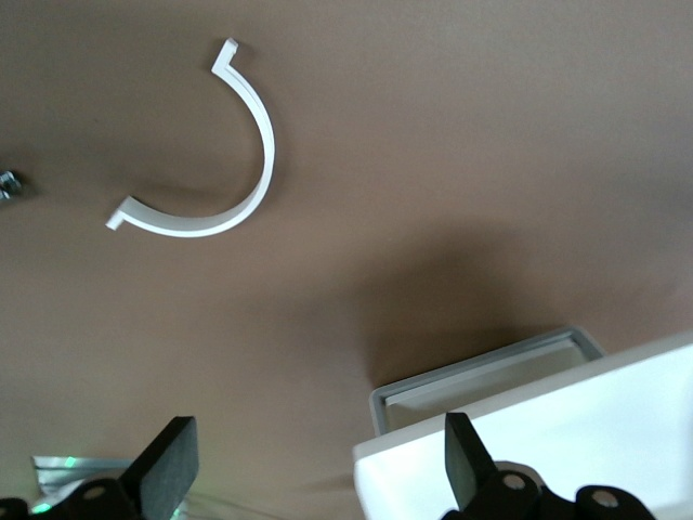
<question>Is the camera closer to point 181,472 than to the strip near 267,141? True or false?</question>
<answer>true</answer>
<question>In this picture, how far from the camera is point 221,328, in inches?</question>
<answer>18.5 inches</answer>
<question>In this image, is point 507,106 over 6 inches away from the camera? True or false?</question>
<answer>true</answer>
<question>Which is more close to camera, point 572,399 or point 40,153?</question>
<answer>point 572,399</answer>
<question>What's the z-distance of point 369,124 from the camera, in inches?</question>
<answer>14.5 inches</answer>
<question>Please verify whether the lens is less than 20 inches from point 170,57. True or false?</question>
<answer>true</answer>
